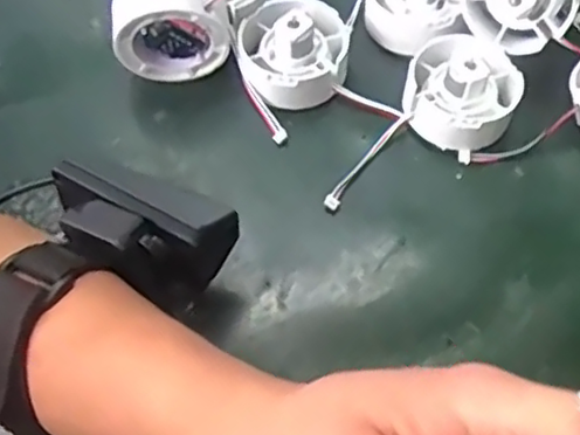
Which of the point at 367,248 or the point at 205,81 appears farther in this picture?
the point at 205,81

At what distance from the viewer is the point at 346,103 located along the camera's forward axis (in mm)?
377

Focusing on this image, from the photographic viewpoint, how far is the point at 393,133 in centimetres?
36.4

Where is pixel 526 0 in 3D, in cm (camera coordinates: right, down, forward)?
(11.1, -10.2, 34.0)

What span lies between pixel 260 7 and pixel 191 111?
0.215 feet

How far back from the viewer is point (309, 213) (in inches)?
13.66

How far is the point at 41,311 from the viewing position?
0.24 m

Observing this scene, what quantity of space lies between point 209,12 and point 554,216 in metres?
0.19

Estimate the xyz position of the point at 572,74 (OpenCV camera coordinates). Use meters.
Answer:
(0.138, -0.070, 0.354)

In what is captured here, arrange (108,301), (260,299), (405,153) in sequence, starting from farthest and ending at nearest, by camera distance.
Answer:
(405,153)
(260,299)
(108,301)

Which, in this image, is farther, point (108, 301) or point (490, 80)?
point (490, 80)

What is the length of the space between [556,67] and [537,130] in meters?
0.03

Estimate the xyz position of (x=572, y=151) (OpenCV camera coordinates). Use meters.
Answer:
(0.144, -0.034, 0.369)

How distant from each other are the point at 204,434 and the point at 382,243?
15.2 centimetres

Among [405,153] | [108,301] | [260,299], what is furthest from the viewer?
[405,153]

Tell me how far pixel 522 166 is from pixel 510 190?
16mm

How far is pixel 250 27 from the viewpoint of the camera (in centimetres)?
38.1

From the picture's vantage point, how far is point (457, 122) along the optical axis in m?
0.34

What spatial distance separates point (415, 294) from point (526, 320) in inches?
1.93

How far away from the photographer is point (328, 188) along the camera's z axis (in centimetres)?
35.0

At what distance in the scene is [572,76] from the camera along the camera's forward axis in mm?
353

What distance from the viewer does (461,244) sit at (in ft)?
1.09

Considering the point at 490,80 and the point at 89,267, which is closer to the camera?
the point at 89,267
